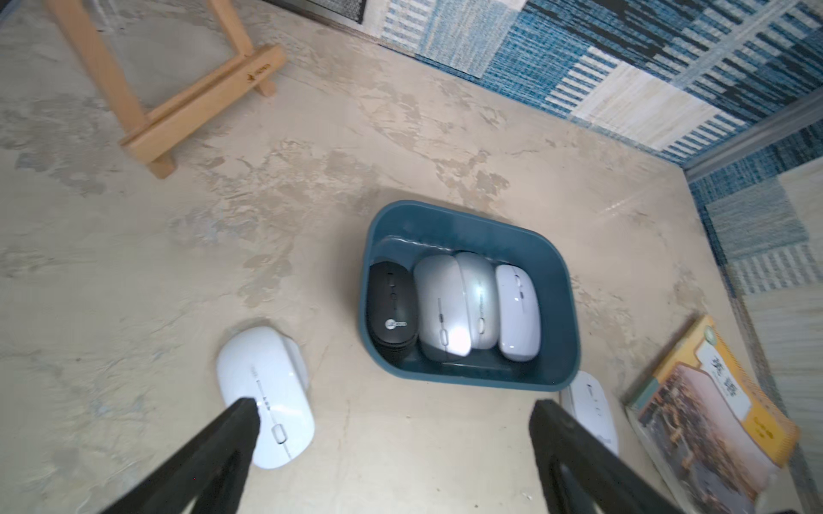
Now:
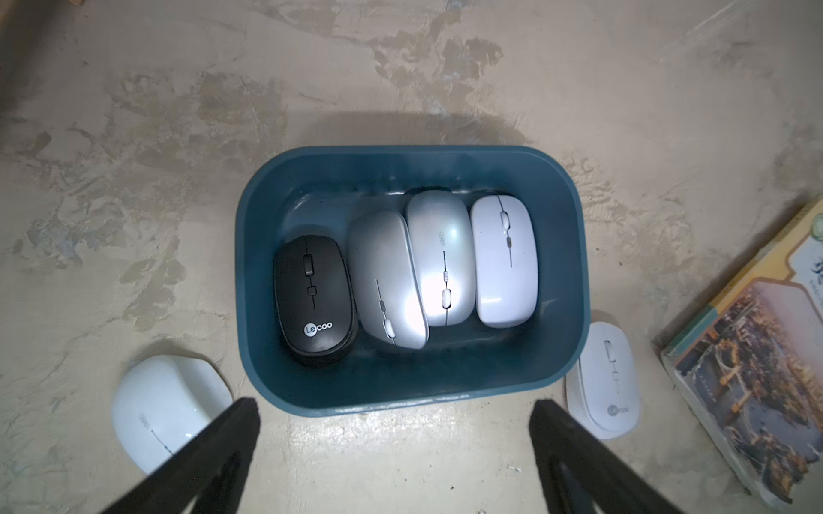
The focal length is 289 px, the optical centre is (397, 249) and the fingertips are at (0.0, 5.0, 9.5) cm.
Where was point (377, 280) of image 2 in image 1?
[439, 299]
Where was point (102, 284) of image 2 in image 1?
[228, 264]
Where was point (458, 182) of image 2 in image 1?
[486, 252]
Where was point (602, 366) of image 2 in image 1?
[588, 402]
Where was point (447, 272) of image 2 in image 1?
[482, 306]
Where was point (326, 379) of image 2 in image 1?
[394, 366]
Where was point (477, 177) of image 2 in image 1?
[497, 251]
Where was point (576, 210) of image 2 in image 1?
[567, 282]
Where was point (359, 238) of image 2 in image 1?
[425, 270]
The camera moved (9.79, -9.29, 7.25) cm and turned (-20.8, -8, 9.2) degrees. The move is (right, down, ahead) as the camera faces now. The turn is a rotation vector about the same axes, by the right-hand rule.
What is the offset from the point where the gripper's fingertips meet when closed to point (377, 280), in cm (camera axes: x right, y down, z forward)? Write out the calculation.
Match in image 1: (439, 299)
Lens distortion: small
With the camera's turn undone = (439, 299) rotated by (20.8, 8, -9.2) degrees = (481, 182)
Disparity in x = 481 - 377 = 104 px
Pixels from centre = 481 - 397 = 84 px
Depth = (focal length * move right - pixels from centre * move ahead) / disparity = (289 * 9.79 - 84 * 7.25) / 104 = (2829.31 - 609) / 104 = 2220.31 / 104 = 21.3 cm
Right of the camera ~ -1.5 cm
Down from the camera ~ 2.1 cm
From the fingertips = (right, down, depth) - fingertips = (-1.5, 2.1, 21.3) - (0.0, 5.0, 9.5) = (-1.5, -2.9, 11.8) cm
Would the fingertips close on that exact spot? no
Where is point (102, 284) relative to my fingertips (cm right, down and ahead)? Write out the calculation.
Match in image 1: (228, 264)
Lens distortion: small
With the camera's turn undone = (228, 264) rotated by (20.8, 8, -9.2) degrees = (270, 183)
Disparity in x = 270 - 102 = 168 px
Pixels from centre = 270 - 397 = -127 px
Depth = (focal length * move right - pixels from centre * move ahead) / disparity = (289 * 9.79 - (-127) * 7.25) / 168 = (2829.31 - (-920.75)) / 168 = 3750.06 / 168 = 22.3 cm
Right of the camera ~ -22.9 cm
Down from the camera ~ 2.5 cm
From the fingertips = (right, down, depth) - fingertips = (-22.9, 2.5, 22.3) - (0.0, 5.0, 9.5) = (-22.9, -2.5, 12.8) cm
Would the fingertips close on that exact spot? no
